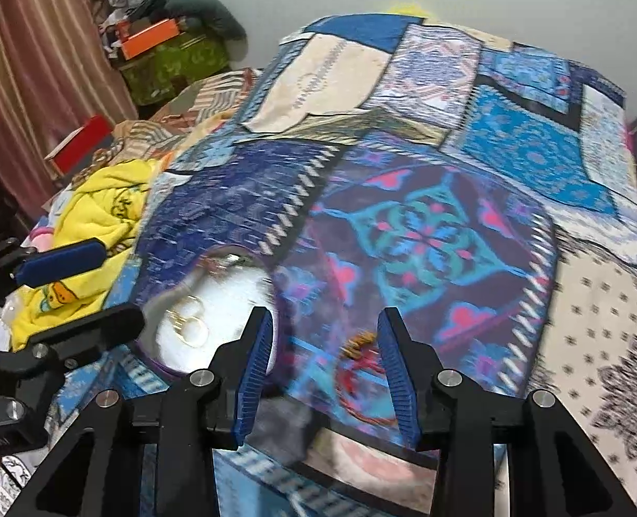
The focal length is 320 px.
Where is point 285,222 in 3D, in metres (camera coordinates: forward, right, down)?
(0.266, -0.027, -0.030)

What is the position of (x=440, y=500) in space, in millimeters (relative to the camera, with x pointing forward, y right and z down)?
(46, 23, 47)

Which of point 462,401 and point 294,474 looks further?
point 294,474

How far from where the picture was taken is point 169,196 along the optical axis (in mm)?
363

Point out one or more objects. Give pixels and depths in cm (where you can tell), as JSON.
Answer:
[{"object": "tin", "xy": [158, 356], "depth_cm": 18.4}, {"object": "bracelet", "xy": [362, 378]}]

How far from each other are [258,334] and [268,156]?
0.240 metres

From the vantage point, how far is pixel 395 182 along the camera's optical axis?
9.99 inches

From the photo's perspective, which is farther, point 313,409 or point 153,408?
point 313,409

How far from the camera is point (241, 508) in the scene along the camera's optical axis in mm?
139

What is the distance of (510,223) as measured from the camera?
0.732 feet

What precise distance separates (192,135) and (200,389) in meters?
0.603

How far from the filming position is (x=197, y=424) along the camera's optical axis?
0.064m

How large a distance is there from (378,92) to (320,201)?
36.2cm

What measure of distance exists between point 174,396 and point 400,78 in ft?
1.956

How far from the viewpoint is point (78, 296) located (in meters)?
0.394

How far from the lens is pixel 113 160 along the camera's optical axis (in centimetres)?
77.2

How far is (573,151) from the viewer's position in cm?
39.7

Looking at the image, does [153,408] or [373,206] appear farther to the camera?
[373,206]
